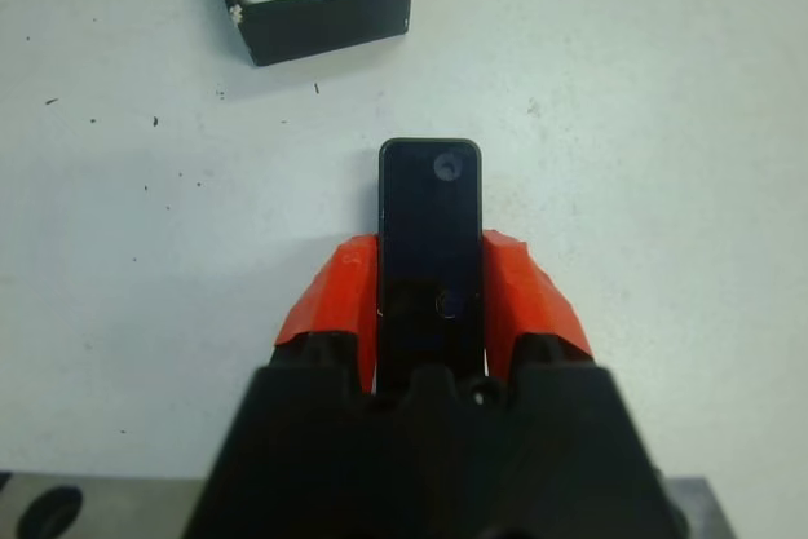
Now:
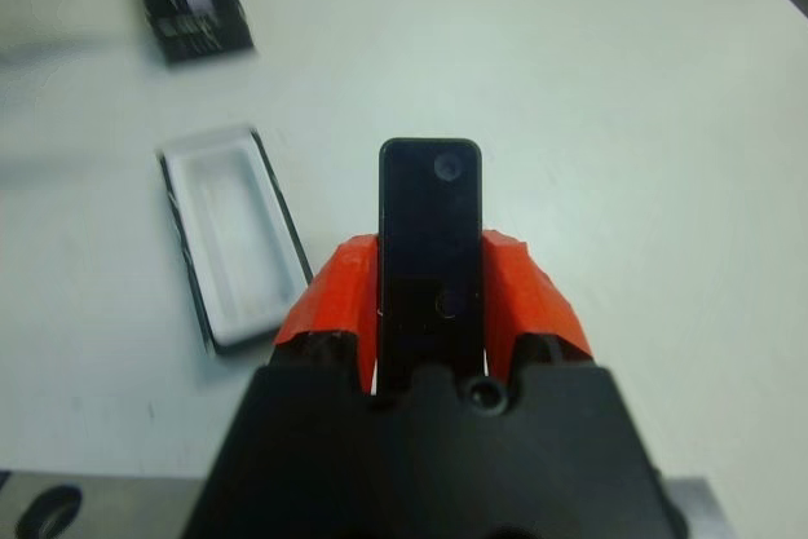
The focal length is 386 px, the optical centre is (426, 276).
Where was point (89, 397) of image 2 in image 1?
[71, 102]
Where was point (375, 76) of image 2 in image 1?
out of view
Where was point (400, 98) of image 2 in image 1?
out of view
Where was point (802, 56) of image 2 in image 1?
out of view
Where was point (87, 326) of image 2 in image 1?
[62, 5]
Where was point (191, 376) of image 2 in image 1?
[212, 88]
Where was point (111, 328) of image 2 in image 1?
[95, 10]
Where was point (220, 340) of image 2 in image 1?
[252, 7]
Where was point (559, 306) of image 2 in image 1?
on the gripper
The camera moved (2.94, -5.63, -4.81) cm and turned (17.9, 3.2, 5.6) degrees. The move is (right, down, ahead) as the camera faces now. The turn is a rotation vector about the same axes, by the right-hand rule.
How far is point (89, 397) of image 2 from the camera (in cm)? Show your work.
Same point in image 1: (71, 102)
Lens distortion: too large to triangulate
Estimated depth ≈ 16.2 cm
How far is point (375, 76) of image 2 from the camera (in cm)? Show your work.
Same point in image 1: out of view, so can't triangulate
Estimated depth ≈ 25.2 cm
